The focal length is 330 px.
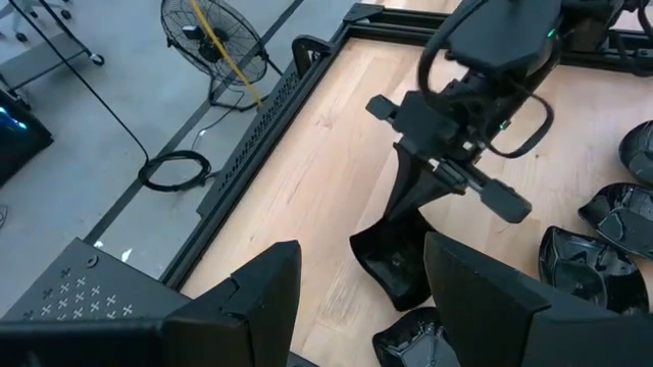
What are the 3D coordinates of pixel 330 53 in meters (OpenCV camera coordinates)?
(0.002, -0.226, 0.559)

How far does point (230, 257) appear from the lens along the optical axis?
0.39m

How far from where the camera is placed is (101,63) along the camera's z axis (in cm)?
231.2

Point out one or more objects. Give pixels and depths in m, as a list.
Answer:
- square plate (393,266): 0.343 m

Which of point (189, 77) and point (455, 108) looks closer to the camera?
point (455, 108)

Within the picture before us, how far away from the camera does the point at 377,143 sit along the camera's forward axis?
457mm

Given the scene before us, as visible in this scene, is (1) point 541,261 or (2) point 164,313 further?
(1) point 541,261

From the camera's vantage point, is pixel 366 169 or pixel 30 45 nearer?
pixel 366 169

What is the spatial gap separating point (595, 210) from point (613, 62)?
27.0cm

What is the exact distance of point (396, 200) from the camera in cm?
33.7

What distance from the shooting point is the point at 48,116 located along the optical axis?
81.33 inches

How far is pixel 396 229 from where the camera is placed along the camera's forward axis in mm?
359

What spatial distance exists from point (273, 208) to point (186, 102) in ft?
5.82

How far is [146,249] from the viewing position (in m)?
1.40

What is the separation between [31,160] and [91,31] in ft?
4.50

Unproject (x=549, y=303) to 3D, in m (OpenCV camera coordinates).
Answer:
(0.040, 0.021, 0.059)

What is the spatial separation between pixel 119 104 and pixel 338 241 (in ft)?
7.14

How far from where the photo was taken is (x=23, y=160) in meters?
1.83
